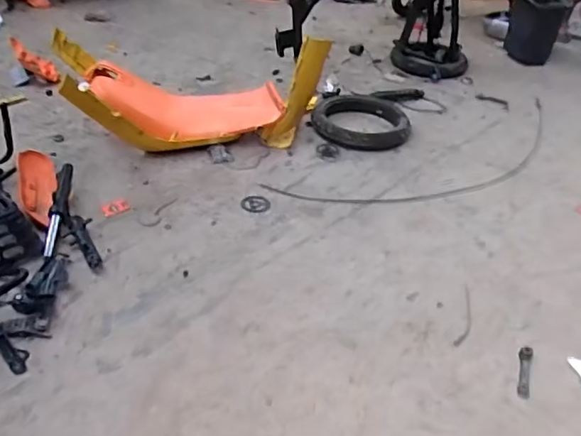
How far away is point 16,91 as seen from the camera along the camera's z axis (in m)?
2.08

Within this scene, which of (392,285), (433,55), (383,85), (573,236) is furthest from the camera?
(433,55)

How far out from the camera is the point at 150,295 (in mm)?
1266

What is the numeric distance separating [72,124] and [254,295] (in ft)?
3.47

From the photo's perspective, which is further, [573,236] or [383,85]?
[383,85]

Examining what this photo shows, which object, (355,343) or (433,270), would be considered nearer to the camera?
(355,343)

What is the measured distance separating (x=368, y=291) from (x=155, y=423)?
0.57 meters

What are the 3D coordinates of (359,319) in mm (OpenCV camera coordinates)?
(157, 229, 1239)

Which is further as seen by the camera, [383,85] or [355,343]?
[383,85]

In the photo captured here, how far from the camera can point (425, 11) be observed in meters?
2.58

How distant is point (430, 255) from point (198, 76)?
4.595ft

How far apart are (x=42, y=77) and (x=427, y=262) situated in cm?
171.4

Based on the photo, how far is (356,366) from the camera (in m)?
1.15

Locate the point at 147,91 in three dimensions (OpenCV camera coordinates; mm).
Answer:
(-464, -411, 1775)

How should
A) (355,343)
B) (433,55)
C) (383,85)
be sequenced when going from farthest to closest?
1. (433,55)
2. (383,85)
3. (355,343)

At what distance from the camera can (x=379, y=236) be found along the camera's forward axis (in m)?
1.53

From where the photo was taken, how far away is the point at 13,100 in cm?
202.8

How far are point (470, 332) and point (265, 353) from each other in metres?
0.47

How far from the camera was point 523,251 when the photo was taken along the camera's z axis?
59.46 inches

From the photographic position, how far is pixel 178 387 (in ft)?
3.47

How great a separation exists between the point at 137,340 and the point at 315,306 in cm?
38.9

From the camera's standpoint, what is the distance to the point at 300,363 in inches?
44.61

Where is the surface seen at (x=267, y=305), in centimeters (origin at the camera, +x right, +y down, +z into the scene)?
(-5.3, 20.3, 126.9)
